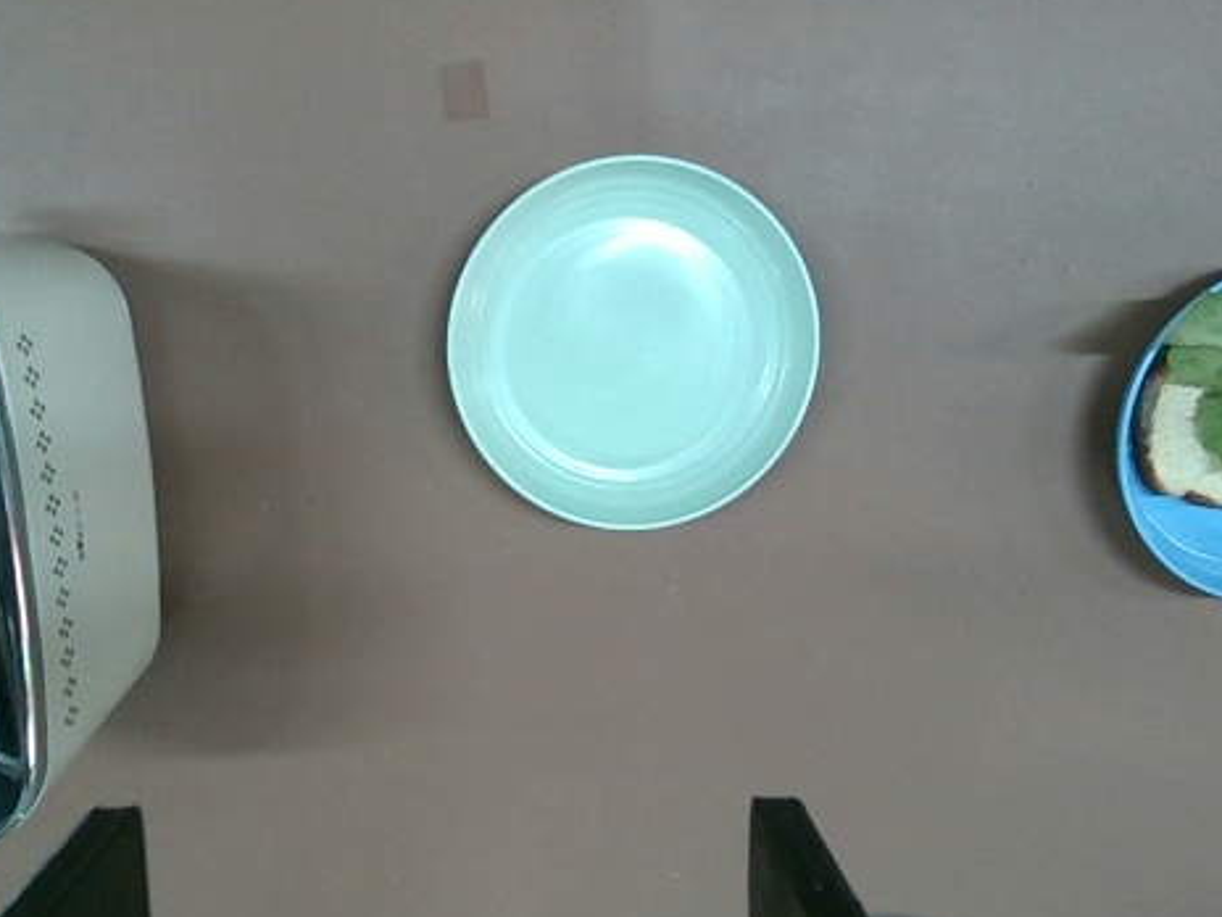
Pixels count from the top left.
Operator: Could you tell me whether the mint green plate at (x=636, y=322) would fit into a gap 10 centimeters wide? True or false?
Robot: false
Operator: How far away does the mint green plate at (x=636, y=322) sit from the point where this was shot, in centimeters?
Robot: 55.8 centimeters
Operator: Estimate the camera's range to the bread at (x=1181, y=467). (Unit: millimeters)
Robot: 586 millimeters
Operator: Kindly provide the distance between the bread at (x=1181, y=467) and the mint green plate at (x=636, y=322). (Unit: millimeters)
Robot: 331 millimeters
